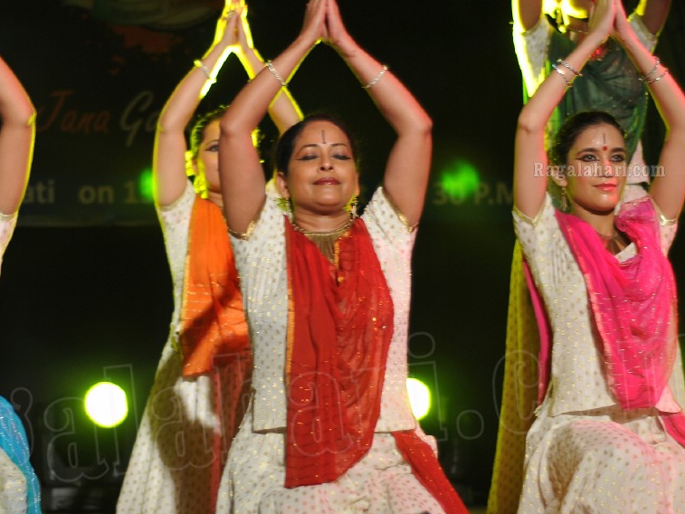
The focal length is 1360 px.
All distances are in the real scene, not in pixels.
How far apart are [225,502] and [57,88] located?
9.24 ft

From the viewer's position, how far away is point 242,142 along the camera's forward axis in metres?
3.91

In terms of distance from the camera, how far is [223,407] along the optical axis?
4961 mm

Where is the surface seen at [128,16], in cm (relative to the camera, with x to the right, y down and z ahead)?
(-99, -111, 626)

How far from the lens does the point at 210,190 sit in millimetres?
5198

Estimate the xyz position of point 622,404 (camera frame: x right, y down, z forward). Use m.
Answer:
(0.92, 0.49, 4.51)

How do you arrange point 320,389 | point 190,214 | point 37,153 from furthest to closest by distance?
1. point 37,153
2. point 190,214
3. point 320,389

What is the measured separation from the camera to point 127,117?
246 inches

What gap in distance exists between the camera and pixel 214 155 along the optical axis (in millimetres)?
5181

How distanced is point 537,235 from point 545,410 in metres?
0.60

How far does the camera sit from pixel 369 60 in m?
4.08

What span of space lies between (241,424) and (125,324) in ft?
7.29

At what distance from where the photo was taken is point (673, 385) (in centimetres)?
501

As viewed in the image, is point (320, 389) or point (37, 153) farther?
point (37, 153)

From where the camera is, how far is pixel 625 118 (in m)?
5.44

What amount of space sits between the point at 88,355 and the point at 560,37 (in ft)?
8.84

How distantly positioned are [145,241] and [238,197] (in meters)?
2.67

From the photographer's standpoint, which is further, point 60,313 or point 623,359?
point 60,313

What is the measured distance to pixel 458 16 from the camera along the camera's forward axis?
653 centimetres

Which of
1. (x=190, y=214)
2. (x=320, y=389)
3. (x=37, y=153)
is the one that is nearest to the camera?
(x=320, y=389)

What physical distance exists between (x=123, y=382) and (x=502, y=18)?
252 centimetres

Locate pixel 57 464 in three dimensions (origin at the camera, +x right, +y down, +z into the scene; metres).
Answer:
(-1.36, 0.99, 6.45)
